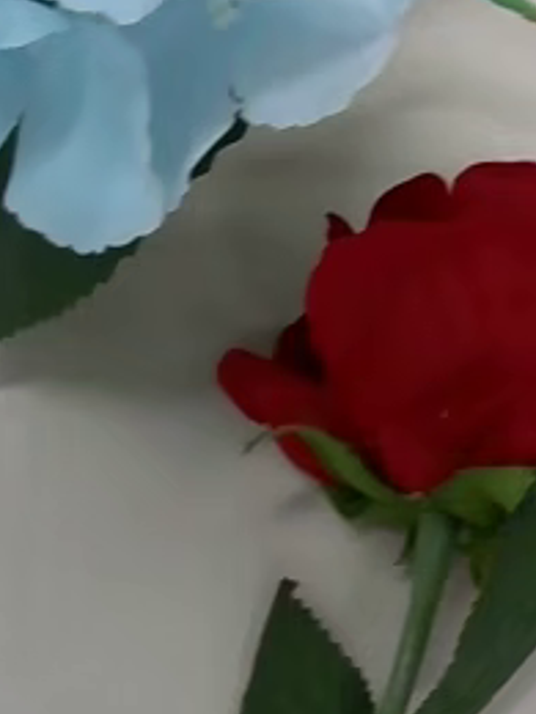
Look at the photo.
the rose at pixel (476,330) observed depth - 191 mm.
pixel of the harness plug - Not in view.
